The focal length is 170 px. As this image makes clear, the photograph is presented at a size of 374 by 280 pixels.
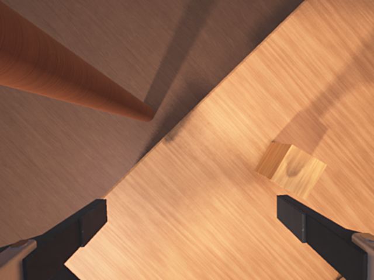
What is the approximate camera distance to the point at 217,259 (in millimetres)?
161

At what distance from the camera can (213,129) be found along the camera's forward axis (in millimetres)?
155

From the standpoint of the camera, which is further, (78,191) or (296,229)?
(78,191)

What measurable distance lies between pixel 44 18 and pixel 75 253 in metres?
1.297

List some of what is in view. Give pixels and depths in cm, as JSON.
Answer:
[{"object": "cube", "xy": [290, 168], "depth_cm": 12.6}]

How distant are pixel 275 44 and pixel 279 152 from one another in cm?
10.0

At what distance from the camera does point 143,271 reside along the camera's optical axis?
0.161 meters

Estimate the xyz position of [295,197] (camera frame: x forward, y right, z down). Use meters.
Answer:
(0.159, 0.103, 0.055)

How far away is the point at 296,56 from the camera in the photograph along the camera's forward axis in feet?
0.501

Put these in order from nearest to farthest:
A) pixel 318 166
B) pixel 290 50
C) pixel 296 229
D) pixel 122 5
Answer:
pixel 296 229 → pixel 318 166 → pixel 290 50 → pixel 122 5

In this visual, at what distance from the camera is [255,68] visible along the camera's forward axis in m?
0.153

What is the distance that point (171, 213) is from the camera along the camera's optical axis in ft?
0.520

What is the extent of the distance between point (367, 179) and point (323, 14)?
15.8 cm

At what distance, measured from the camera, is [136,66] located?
3.107 feet

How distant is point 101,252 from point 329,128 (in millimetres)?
244

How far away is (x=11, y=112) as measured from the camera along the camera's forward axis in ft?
3.127

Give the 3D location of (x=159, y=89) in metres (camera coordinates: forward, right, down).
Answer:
(0.954, -0.155, -0.284)

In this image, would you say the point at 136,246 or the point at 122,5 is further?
the point at 122,5
